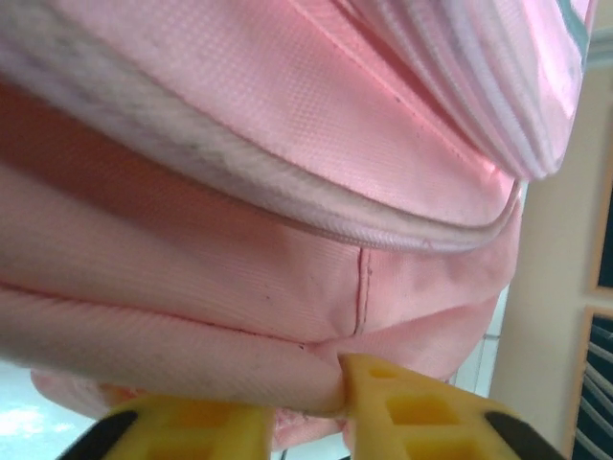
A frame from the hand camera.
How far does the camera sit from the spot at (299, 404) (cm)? 6.9
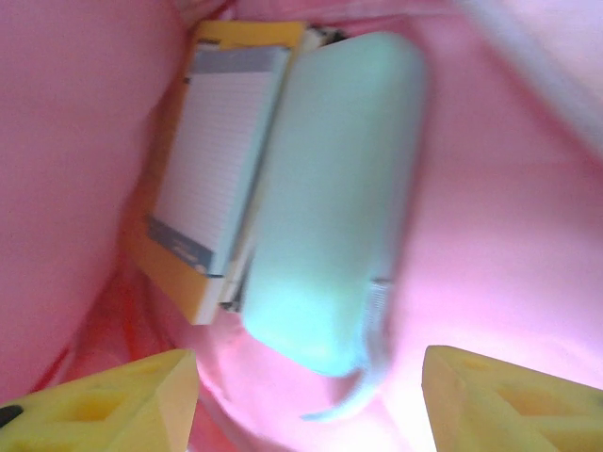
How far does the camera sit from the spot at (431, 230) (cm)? 18.4
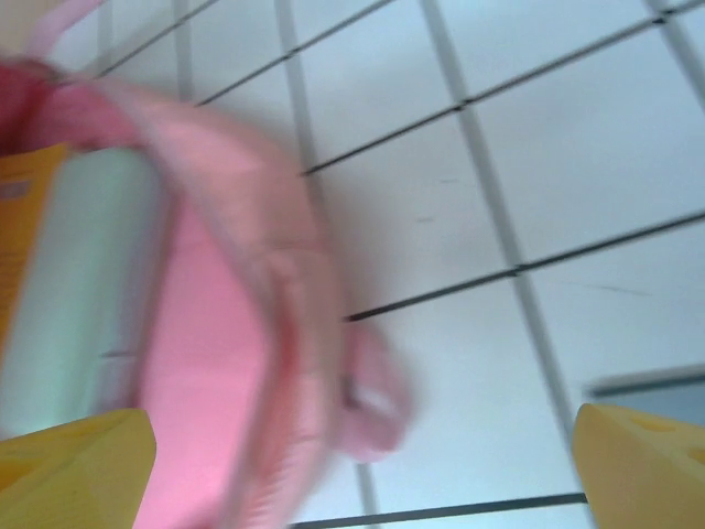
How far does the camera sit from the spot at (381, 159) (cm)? 25.9
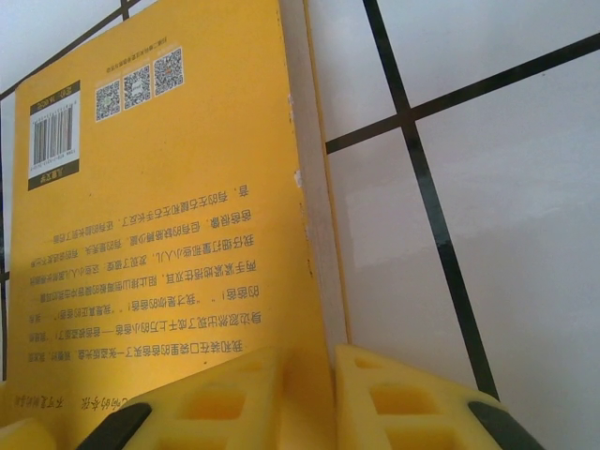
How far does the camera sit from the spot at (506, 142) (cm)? 9.2
